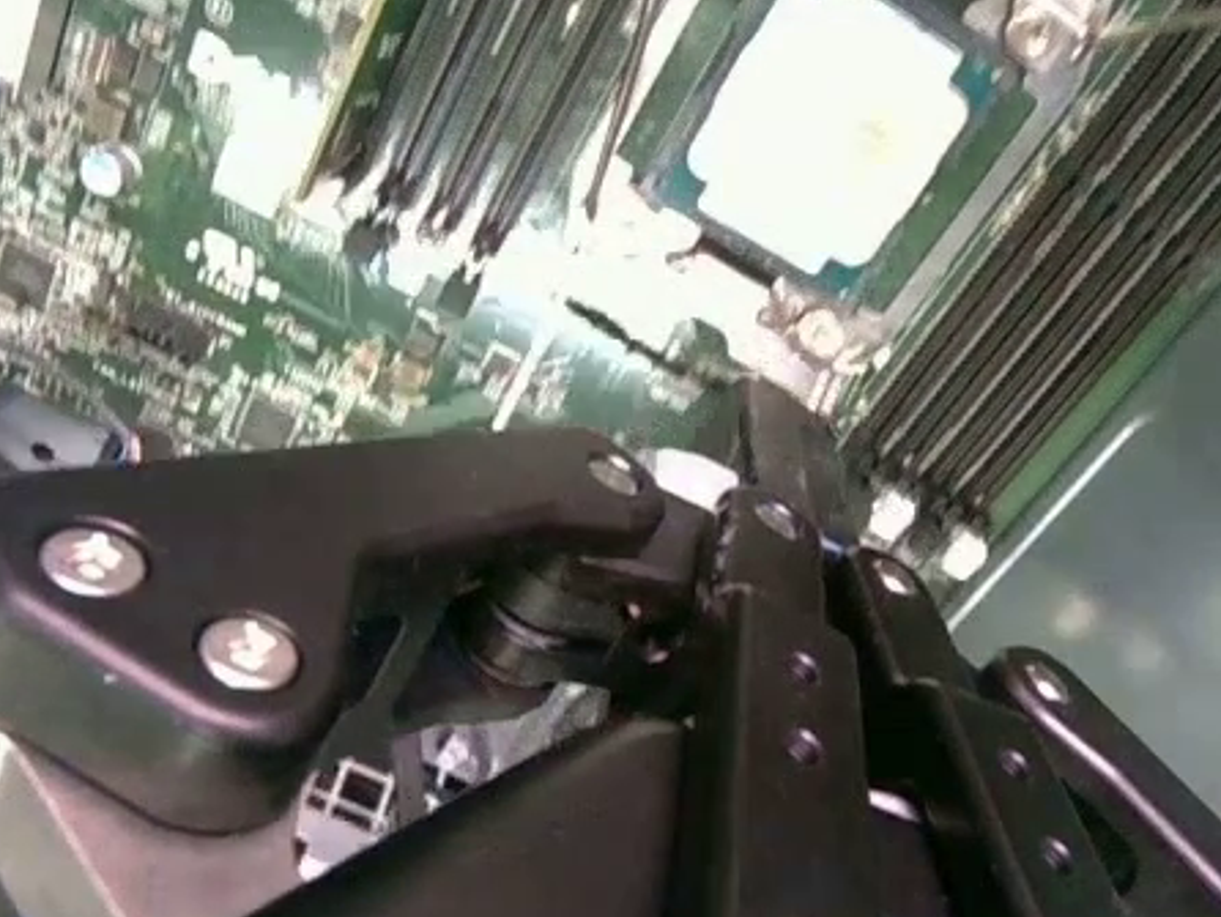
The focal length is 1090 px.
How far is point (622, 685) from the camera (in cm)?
11.4
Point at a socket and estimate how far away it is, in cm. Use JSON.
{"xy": [1047, 15], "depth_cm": 20.0}
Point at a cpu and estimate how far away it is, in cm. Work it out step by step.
Position in the image: (860, 91)
Edge pixels: (754, 236), (904, 16)
Span in the image = sqrt((904 - 754)**2 + (236 - 16)**2) = 266 px
True span ~ 4.9 cm
Depth = focal length * true span / span in the image = 1090 * 4.9 / 266 = 20.1 cm
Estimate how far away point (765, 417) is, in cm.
15.4
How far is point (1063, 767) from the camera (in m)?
0.11
